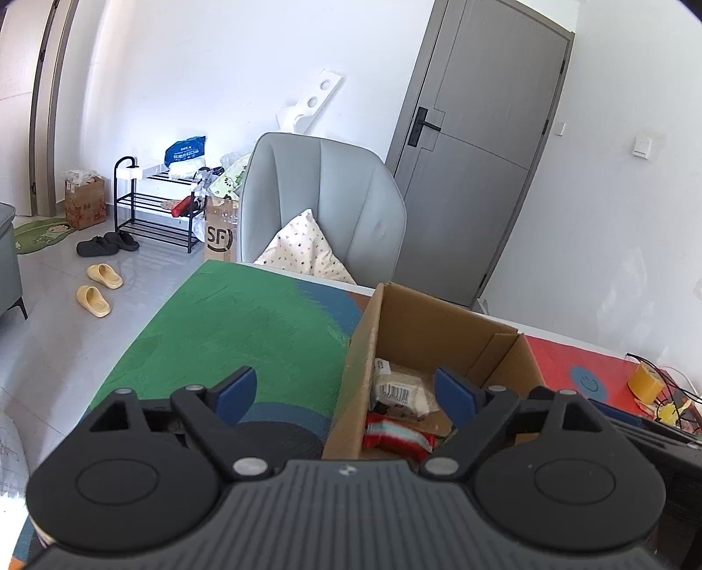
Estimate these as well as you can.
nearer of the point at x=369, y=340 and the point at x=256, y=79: the point at x=369, y=340
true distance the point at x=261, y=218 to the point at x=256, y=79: 1.3 m
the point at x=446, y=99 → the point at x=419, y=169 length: 0.4 m
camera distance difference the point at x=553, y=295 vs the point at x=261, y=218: 0.6 m
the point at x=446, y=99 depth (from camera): 1.5 m
